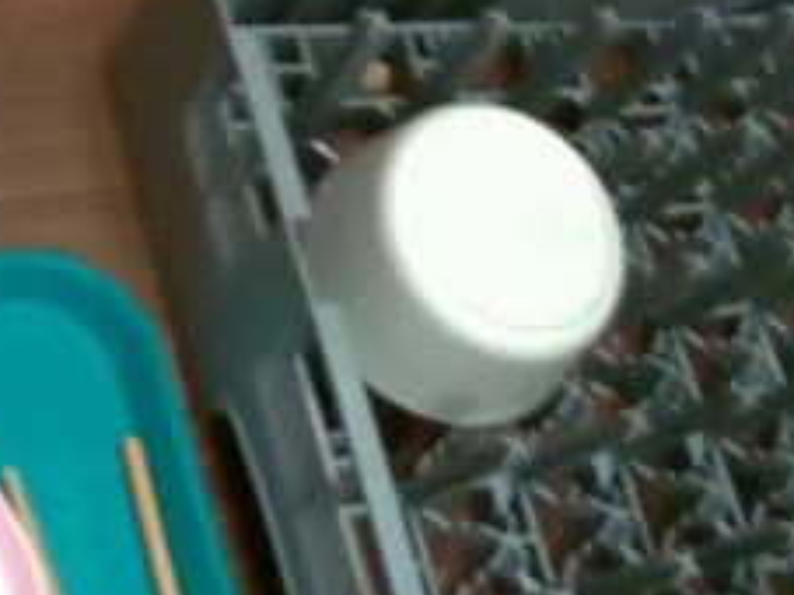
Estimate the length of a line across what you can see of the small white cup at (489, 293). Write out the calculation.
Real span: about 10.6 cm
Edge pixels: (399, 126), (545, 397)
Span in the image = sqrt((545 - 399)^2 + (397 - 126)^2) = 308 px
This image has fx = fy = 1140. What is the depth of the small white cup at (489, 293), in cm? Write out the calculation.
Depth = focal length * real span / span in the image = 1140 * 10.6 / 308 = 39.2 cm
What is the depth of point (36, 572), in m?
0.374
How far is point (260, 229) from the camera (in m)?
0.372
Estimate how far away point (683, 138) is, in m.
0.548
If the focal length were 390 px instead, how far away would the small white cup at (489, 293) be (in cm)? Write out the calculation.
Depth = focal length * real span / span in the image = 390 * 10.6 / 308 = 13.4 cm
